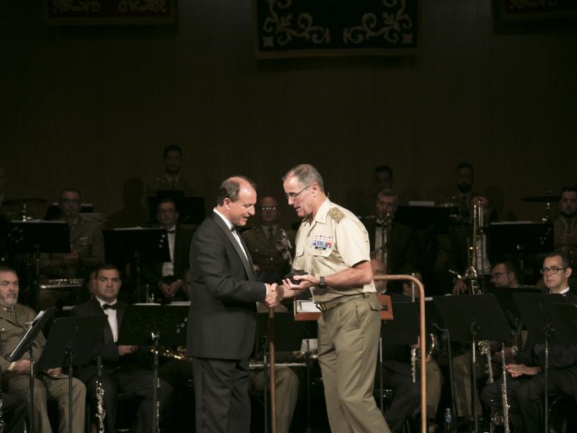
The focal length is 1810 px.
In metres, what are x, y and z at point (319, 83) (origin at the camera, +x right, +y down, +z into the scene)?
(0.44, -1.88, 25.58)

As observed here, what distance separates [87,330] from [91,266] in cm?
685

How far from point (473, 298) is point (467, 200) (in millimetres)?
9537

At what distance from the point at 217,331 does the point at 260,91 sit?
576 inches

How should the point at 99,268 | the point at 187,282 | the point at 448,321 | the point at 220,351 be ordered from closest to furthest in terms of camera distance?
the point at 220,351
the point at 448,321
the point at 99,268
the point at 187,282

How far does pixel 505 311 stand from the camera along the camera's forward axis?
14.8 meters

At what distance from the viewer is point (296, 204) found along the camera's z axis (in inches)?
461

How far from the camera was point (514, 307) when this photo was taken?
14831 millimetres

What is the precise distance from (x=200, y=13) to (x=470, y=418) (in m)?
12.3

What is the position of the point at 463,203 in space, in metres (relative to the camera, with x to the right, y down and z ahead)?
(2.17, -0.16, 22.50)

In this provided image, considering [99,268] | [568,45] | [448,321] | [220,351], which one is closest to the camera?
[220,351]

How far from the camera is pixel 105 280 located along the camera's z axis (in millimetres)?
15879

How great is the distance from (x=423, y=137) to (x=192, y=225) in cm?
519

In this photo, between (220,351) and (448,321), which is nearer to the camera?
(220,351)

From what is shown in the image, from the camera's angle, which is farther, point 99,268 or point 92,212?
point 92,212

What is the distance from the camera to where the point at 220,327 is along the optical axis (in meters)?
11.3

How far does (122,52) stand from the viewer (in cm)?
2556

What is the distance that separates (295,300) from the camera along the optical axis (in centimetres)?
1252

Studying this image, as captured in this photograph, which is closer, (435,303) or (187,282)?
(435,303)

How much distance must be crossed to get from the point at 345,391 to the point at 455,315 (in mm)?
2350

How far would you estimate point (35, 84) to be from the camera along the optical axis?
83.9ft

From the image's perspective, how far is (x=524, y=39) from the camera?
2523cm

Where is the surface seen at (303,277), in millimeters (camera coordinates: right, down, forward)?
(94, 380, 11250)
